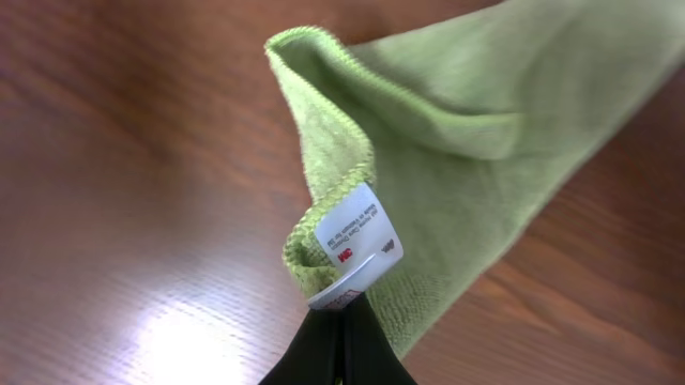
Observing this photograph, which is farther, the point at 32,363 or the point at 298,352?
the point at 32,363

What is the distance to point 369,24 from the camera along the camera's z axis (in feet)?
0.734

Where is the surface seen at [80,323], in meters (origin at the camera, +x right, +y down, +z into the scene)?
(-0.162, 0.083, 0.216)

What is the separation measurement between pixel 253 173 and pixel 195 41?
0.304ft

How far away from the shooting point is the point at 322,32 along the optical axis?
215 mm

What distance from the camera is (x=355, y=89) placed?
0.221m

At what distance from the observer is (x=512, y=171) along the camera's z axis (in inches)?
8.80

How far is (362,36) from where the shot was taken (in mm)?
223

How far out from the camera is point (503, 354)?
223 mm

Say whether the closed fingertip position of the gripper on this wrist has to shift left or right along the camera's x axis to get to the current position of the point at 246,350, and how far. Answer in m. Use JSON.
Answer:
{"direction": "left", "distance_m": 0.058}

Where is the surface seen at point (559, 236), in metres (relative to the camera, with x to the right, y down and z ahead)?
(0.143, 0.030, 0.225)

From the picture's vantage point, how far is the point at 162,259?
0.714 feet

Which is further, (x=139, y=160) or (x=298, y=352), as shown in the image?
(x=139, y=160)

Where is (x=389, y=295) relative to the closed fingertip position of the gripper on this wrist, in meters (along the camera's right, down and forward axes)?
(0.031, 0.031, 0.123)

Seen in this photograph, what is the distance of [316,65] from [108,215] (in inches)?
6.38

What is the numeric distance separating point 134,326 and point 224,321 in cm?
5.7

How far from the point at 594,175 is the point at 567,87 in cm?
6.1

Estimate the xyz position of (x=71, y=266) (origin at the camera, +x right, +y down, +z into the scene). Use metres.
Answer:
(-0.169, 0.048, 0.216)

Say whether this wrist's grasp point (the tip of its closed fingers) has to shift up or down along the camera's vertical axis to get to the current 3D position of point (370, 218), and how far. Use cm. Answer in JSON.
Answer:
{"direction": "up", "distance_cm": 2.7}

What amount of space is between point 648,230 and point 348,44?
23.1 centimetres

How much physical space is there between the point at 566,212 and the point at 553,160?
3.5 cm

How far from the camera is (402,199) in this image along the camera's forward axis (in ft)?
0.721

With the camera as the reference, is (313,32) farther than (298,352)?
Yes

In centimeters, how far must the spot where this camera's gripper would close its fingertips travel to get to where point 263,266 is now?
13.4

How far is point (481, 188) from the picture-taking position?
0.732 ft
